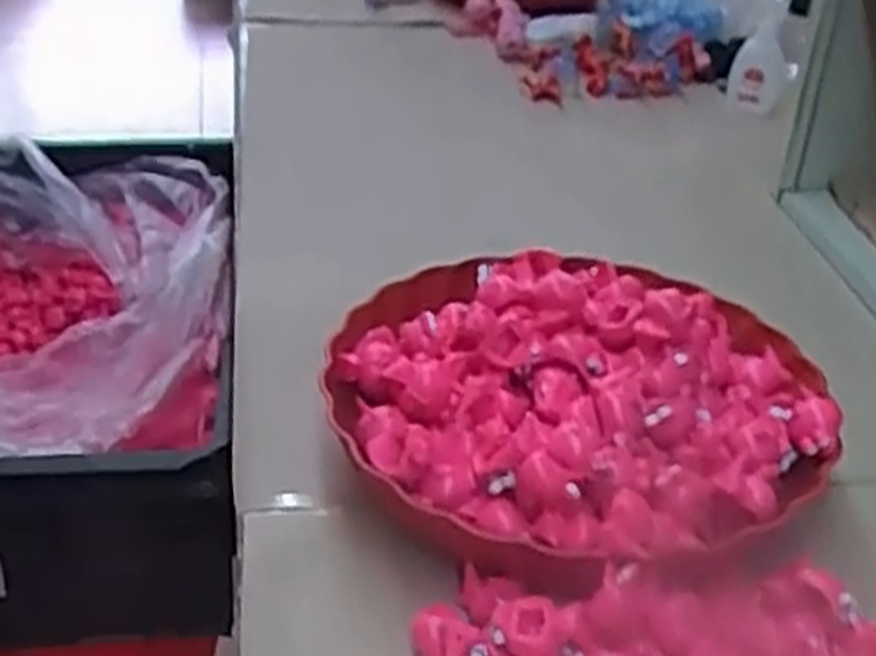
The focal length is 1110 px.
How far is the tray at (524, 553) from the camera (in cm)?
54.4
